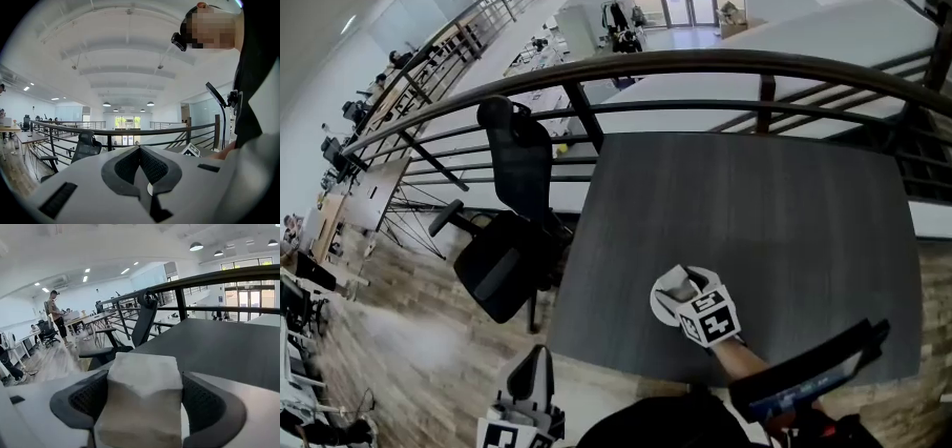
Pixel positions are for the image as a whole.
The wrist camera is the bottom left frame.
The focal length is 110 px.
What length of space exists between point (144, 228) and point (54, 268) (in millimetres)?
3954

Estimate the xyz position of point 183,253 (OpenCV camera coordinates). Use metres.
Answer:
(2.475, -4.681, 4.698)

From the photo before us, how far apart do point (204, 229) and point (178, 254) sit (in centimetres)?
195.2

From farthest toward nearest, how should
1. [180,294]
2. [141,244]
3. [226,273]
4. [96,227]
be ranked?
[141,244], [96,227], [180,294], [226,273]

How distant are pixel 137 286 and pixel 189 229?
4.515 m

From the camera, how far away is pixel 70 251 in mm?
2377

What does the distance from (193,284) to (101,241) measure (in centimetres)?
399.4

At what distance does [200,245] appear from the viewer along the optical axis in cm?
274.5

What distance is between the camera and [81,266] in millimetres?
2709

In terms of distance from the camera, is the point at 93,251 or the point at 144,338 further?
the point at 93,251

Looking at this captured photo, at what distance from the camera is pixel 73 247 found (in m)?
2.372

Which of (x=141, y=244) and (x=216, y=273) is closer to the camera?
(x=216, y=273)

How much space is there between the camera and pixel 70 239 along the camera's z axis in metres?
2.237

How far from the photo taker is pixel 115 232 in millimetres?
2830

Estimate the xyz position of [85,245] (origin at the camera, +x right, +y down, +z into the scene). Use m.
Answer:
(-1.824, -2.860, 2.534)

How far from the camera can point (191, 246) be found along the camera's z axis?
2.934m

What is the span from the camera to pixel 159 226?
3310mm
